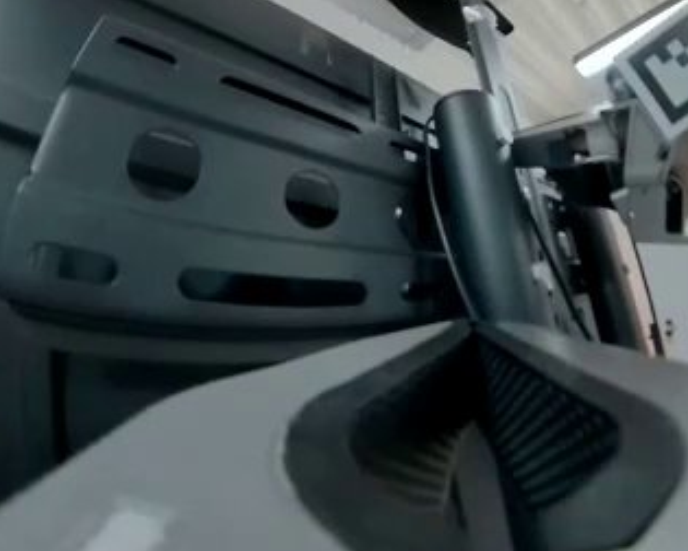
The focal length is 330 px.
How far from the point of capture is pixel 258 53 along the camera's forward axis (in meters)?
0.255

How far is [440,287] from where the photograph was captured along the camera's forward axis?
0.189 m

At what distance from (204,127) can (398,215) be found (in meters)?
0.109

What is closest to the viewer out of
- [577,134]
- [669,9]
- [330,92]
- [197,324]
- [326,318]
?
[197,324]

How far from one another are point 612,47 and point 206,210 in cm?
185.2

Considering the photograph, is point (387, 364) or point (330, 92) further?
point (330, 92)

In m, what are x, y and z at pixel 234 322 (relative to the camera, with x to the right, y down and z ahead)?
(-0.040, 0.018, 0.131)

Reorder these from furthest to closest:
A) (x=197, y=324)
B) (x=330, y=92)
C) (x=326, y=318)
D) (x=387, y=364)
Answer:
(x=330, y=92), (x=326, y=318), (x=197, y=324), (x=387, y=364)

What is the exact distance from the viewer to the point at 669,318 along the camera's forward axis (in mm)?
858

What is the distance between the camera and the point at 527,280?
0.161 m

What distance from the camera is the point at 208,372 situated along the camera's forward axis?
0.134 metres

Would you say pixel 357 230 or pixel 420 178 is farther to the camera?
pixel 420 178

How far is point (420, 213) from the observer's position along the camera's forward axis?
19.5cm

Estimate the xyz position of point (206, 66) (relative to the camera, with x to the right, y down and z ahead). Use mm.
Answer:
(-71, -91, 138)

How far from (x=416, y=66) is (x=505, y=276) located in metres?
1.719

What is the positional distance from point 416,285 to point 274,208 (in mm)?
86

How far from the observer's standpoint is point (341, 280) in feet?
0.523

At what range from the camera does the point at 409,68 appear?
1.424 m

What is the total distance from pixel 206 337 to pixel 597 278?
0.337 m

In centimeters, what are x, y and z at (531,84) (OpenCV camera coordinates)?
(127.2, -129.9, 176.3)

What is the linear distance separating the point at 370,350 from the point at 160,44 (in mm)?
152

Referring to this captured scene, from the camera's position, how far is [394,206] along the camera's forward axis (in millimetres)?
185

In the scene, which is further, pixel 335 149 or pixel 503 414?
pixel 335 149
